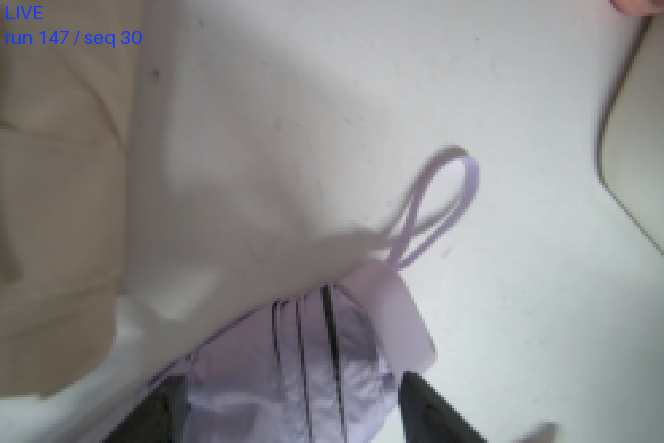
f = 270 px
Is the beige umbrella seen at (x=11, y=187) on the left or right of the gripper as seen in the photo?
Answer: Left
